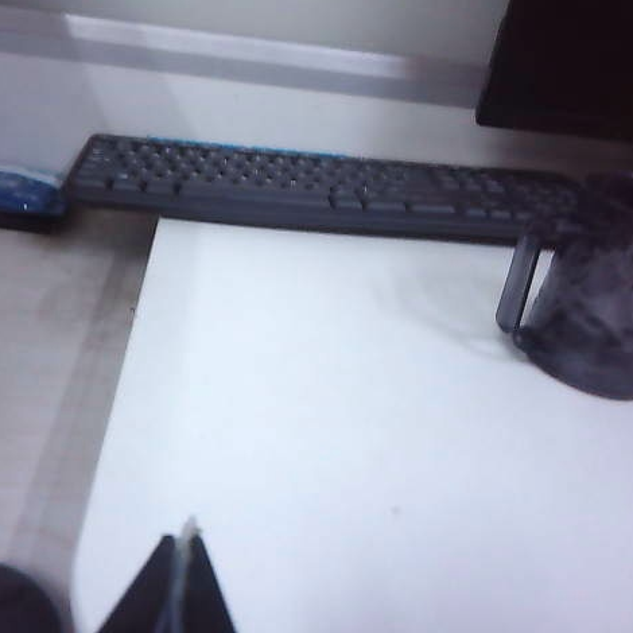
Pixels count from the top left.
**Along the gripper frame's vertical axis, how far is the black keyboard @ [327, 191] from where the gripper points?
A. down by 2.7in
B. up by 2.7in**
A

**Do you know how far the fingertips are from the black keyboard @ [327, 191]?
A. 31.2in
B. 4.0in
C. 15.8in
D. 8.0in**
C

